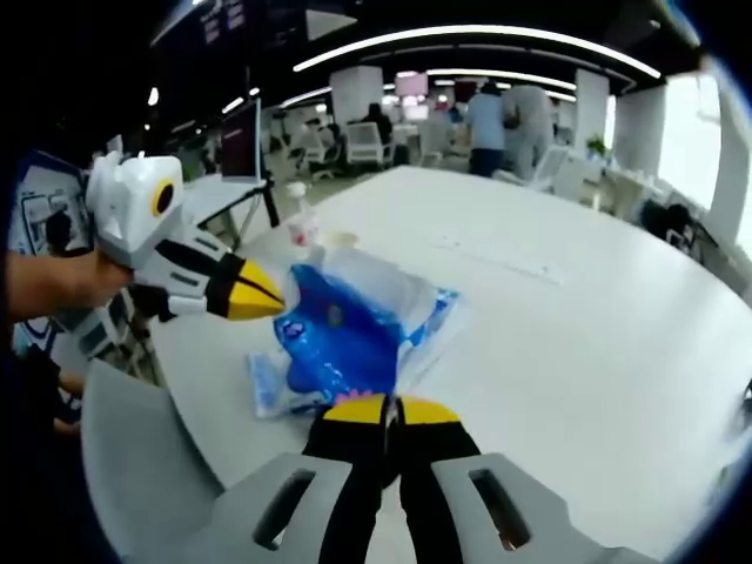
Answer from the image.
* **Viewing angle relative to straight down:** 51°
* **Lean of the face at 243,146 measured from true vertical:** 13°
